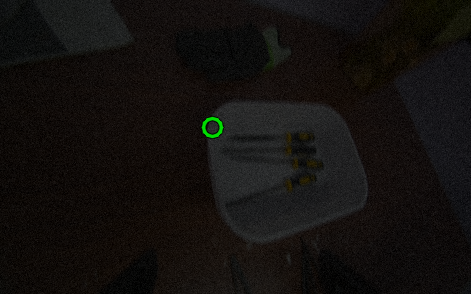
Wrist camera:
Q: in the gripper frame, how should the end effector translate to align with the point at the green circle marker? Left: 2.8cm, up: 3.2cm.
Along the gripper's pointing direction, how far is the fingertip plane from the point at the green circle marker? 12.6cm.
